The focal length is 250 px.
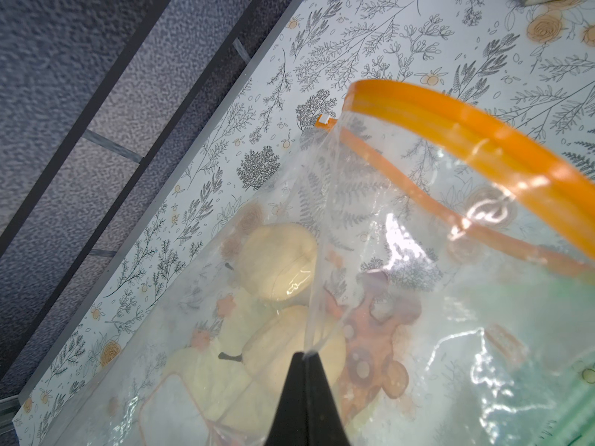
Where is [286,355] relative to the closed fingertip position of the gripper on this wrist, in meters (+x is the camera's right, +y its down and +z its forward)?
(-0.011, 0.057, 0.121)

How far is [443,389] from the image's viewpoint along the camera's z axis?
8.91 inches

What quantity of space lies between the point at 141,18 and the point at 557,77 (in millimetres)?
420

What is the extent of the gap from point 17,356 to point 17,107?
1.195 ft

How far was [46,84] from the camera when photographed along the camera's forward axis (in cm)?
24.8

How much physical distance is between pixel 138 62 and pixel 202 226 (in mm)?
191

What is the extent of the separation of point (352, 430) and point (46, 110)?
0.416 metres

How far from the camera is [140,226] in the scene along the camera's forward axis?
0.385 metres

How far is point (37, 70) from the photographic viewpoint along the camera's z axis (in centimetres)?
23.8

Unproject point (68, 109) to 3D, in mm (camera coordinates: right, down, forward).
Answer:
(-243, -113, 270)

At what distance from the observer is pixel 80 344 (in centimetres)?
37.2

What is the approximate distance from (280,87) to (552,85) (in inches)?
11.19

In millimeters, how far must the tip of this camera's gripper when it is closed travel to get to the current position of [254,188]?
248

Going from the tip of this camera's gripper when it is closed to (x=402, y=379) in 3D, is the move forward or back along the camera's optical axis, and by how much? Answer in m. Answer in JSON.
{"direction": "forward", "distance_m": 0.138}

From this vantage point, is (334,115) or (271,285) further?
(334,115)

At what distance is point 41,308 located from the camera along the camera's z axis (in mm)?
373

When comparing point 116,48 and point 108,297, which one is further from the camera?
point 108,297

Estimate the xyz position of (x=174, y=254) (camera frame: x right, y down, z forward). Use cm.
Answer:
(-16.7, 3.9, 34.4)

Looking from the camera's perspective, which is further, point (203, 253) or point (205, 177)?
point (205, 177)

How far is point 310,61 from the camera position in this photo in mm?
325

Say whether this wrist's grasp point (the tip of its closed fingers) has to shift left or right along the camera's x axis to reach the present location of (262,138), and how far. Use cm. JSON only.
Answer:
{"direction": "left", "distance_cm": 4.7}

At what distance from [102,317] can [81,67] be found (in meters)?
0.302

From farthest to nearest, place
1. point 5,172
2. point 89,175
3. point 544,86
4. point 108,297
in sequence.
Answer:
point 108,297 > point 89,175 > point 5,172 > point 544,86

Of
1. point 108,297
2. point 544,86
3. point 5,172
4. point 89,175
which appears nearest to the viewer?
point 544,86

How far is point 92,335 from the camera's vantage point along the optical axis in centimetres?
36.7

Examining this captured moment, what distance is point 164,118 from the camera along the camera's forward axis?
13.67 inches

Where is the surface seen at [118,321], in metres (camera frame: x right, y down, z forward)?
(-0.249, 0.129, 0.355)
